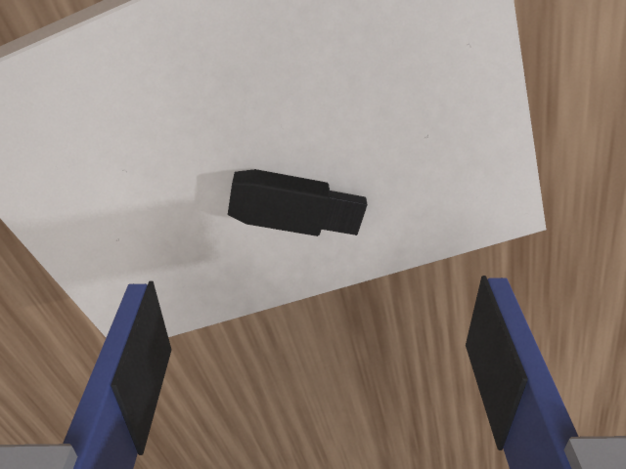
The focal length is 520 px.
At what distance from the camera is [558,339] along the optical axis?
0.858 ft

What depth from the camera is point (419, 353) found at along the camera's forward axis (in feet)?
0.875

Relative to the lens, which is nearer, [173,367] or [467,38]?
[467,38]

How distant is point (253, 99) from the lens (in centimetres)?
14.4

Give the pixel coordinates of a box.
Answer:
(269, 96)

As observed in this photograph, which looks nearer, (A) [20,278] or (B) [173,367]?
(A) [20,278]

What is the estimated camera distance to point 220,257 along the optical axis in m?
0.177

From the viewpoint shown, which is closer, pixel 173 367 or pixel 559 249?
pixel 559 249

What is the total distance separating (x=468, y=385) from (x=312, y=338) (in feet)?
0.302

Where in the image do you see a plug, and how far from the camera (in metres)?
[293, 203], 0.154 metres

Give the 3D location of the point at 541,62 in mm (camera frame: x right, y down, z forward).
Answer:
(79, -60, 180)

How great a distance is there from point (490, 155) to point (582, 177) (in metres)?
0.075

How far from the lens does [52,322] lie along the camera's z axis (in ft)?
0.827

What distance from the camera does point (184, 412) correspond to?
0.294 metres

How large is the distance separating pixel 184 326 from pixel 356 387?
0.122 meters

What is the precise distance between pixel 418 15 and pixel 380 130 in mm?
32

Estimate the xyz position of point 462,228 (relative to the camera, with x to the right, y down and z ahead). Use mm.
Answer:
(49, -2, 171)

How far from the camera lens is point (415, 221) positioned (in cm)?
16.9

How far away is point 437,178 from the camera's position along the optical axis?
160 millimetres
